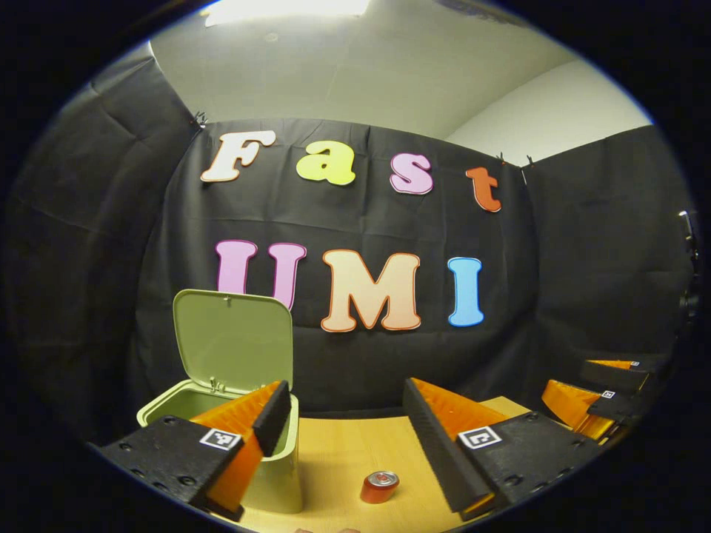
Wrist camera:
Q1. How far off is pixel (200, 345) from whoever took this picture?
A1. 27.4 centimeters

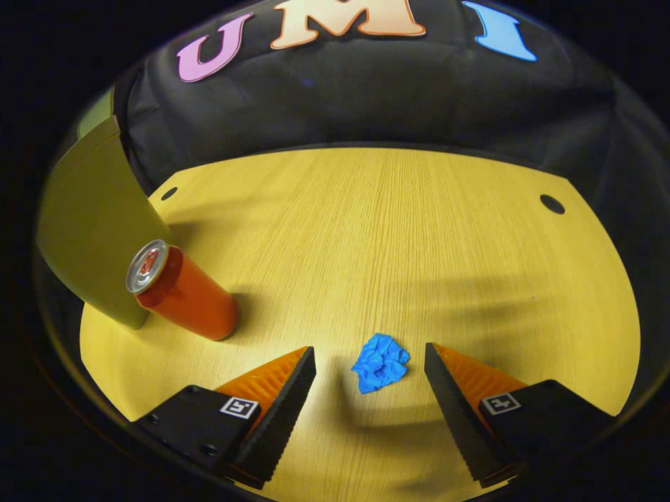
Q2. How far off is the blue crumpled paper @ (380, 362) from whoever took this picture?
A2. 13.6 centimeters

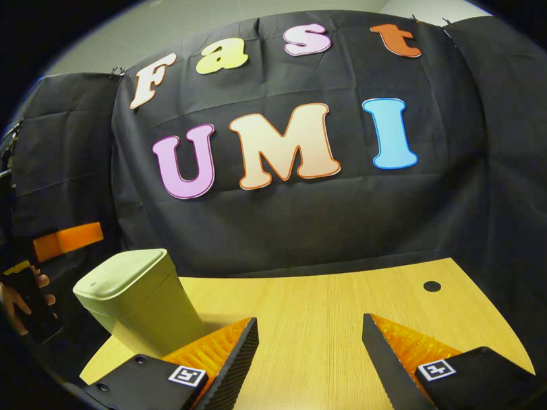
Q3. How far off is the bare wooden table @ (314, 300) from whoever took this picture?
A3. 58.2 centimeters

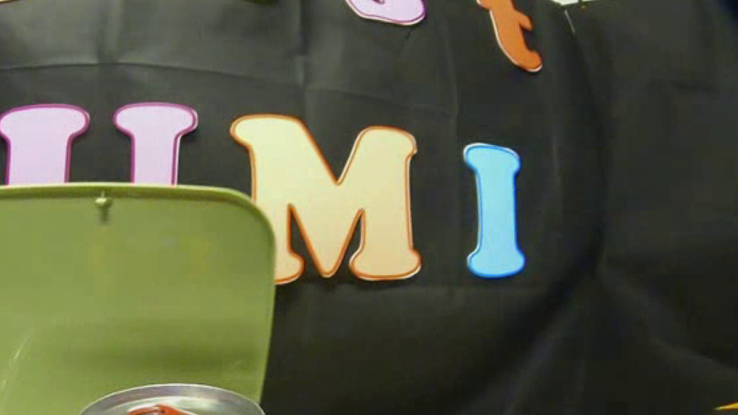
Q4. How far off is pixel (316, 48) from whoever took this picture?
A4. 68.1 centimeters

